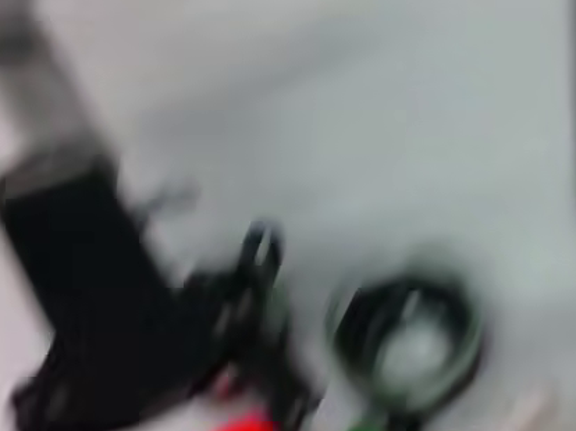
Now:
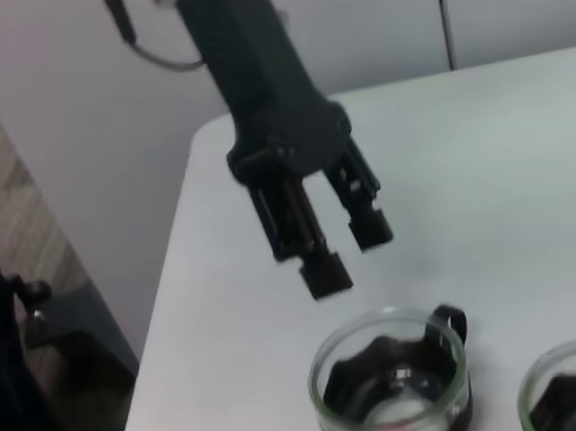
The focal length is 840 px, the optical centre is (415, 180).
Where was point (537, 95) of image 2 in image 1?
out of view
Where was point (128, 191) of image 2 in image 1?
out of view
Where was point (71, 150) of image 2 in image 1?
out of view
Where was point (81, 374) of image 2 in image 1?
out of view
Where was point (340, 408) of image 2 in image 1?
hidden
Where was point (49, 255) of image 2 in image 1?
out of view
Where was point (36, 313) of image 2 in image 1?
out of view
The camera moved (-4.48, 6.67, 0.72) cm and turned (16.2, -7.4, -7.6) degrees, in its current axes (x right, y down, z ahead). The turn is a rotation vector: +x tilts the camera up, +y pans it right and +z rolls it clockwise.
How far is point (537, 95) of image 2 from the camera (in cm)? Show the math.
Match in image 1: out of view, so can't triangulate
Estimated depth ~ 64.8 cm
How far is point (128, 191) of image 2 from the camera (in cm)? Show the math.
Match in image 1: out of view, so can't triangulate
Estimated depth ~ 78.3 cm
